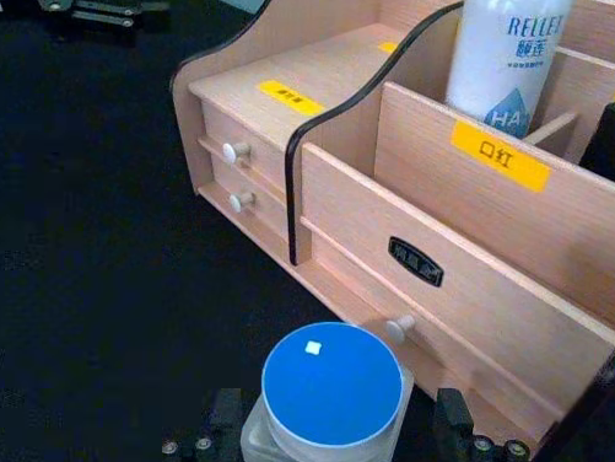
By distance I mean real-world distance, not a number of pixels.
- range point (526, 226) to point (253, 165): 15.8 cm.
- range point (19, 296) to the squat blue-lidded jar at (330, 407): 21.5 cm.
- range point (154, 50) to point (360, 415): 51.1 cm.
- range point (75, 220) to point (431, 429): 26.7 cm.
